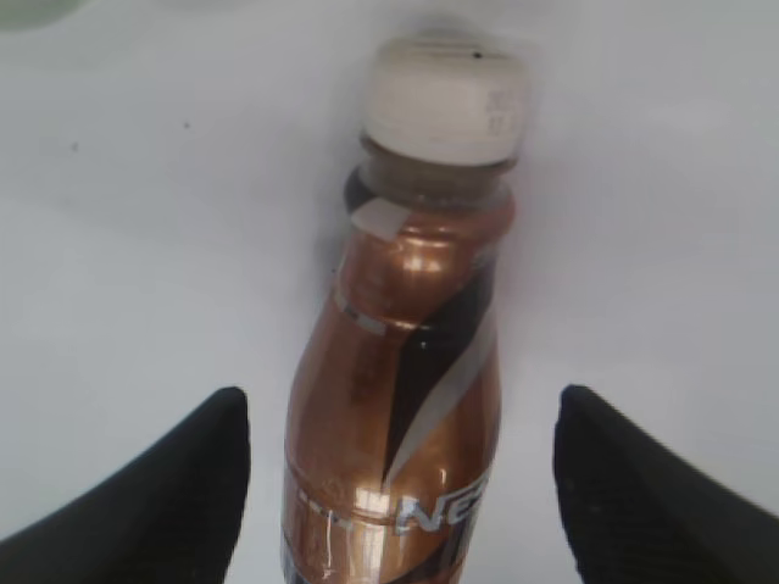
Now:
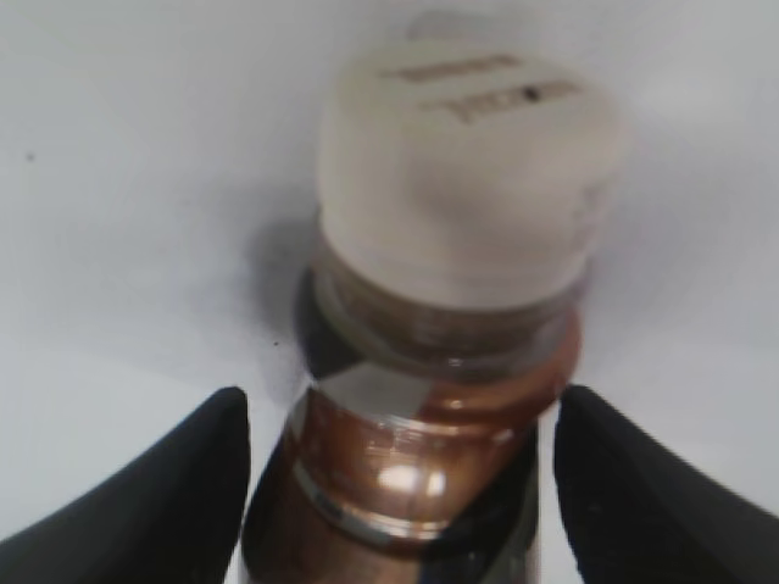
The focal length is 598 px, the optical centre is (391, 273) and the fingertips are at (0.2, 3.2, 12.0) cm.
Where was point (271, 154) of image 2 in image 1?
[339, 111]
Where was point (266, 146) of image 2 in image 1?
[336, 105]
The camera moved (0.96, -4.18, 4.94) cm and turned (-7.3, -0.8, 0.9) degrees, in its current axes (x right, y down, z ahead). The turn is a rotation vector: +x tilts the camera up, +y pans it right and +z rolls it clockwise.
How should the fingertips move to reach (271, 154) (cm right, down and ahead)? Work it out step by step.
In image 1: (339, 111)
Lens distortion: small
With the camera's turn undone = (339, 111) rotated by (7.3, 0.8, -0.9) degrees = (342, 27)
Shift in y = 27 - 154 = -127 px
Pixels from centre = 27 - 273 = -246 px
Depth = (focal length * move down - pixels from centre * move ahead) / shift = (598 * (-4.18) - (-246) * 4.94) / (-127) = (-2499.64 - (-1215.24)) / (-127) = -1284.4 / (-127) = 10.1 cm
Right of the camera = (x - centre x) * depth / focal length = (271 - 391) * 10.1 / 598 = -2.0 cm
Down from the camera = (y - centre y) * depth / focal length = (154 - 273) * 10.1 / 598 = -2.0 cm
Offset = (right, down, depth) - fingertips = (-2.0, -2.0, 10.1) - (0.2, 3.2, 12.0) = (-2.2, -5.2, -1.9) cm
Between the fingers? no
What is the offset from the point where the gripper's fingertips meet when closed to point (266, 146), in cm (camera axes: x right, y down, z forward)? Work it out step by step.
In image 1: (336, 105)
Lens distortion: small
With the camera's turn undone = (336, 105) rotated by (7.3, 0.8, -0.9) degrees = (339, 20)
Shift in y = 20 - 146 = -126 px
Pixels from centre = 20 - 273 = -253 px
Depth = (focal length * move down - pixels from centre * move ahead) / shift = (598 * (-4.18) - (-253) * 4.94) / (-126) = (-2499.64 - (-1249.82)) / (-126) = -1249.82 / (-126) = 9.9 cm
Right of the camera = (x - centre x) * depth / focal length = (266 - 391) * 9.9 / 598 = -2.1 cm
Down from the camera = (y - centre y) * depth / focal length = (146 - 273) * 9.9 / 598 = -2.1 cm
Offset = (right, down, depth) - fingertips = (-2.1, -2.1, 9.9) - (0.2, 3.2, 12.0) = (-2.3, -5.3, -2.1) cm
Between the fingers? no
